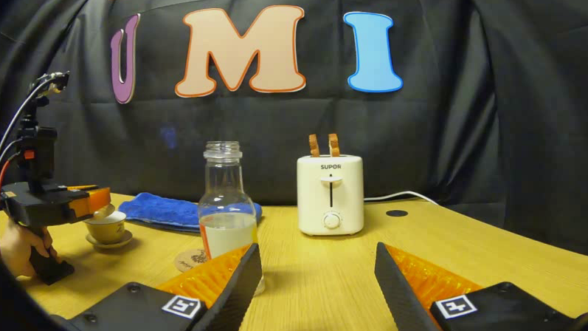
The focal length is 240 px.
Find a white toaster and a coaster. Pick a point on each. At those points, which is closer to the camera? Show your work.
White toaster: pixel (329, 173), depth ≈ 42.9 cm
Coaster: pixel (191, 256), depth ≈ 30.1 cm
Comparison: 30.1 < 42.9
Answer: coaster
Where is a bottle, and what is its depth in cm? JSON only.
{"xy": [223, 207], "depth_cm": 21.4}
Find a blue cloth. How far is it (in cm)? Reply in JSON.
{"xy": [152, 208], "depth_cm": 40.9}
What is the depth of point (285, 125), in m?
0.647
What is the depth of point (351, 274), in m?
0.284
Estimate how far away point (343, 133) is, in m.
0.665
